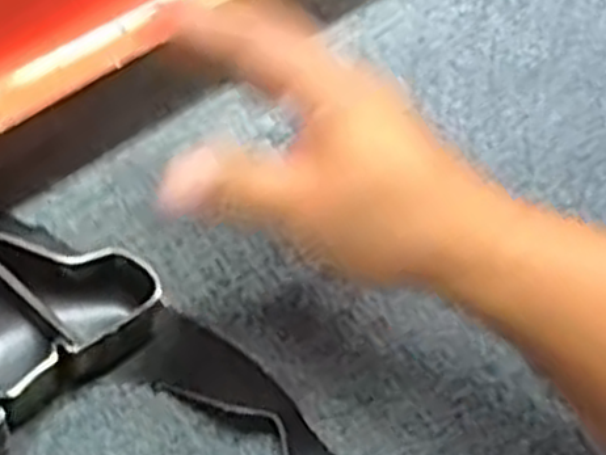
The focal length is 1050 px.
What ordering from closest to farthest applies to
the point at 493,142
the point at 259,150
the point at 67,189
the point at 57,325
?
the point at 259,150 < the point at 57,325 < the point at 67,189 < the point at 493,142

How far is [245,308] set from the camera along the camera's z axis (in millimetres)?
462

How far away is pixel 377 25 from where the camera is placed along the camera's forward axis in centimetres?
56.4

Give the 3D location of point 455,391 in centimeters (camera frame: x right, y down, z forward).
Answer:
(6.5, 7.0, 45.8)

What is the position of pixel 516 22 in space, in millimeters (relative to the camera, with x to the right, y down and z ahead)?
(113, -109, 579)

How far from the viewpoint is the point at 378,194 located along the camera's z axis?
0.37 meters

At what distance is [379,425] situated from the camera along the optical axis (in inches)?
17.50

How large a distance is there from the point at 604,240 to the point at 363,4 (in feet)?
0.78

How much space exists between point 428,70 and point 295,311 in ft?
0.53

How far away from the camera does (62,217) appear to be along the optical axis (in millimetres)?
474

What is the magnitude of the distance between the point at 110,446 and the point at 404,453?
122 millimetres

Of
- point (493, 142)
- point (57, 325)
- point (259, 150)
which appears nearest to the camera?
point (259, 150)

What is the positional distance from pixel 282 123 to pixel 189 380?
127mm

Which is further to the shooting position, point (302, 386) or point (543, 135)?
point (543, 135)

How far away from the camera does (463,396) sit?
1.500ft

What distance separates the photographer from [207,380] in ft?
1.44

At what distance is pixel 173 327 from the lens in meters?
0.45

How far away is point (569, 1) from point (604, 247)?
25.4cm

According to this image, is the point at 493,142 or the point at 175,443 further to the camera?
the point at 493,142

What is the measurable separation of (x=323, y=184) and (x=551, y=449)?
0.17 meters

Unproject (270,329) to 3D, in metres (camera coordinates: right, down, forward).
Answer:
(-0.014, 0.045, 0.458)

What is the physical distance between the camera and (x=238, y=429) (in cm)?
43.2

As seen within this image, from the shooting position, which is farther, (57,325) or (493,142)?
(493,142)
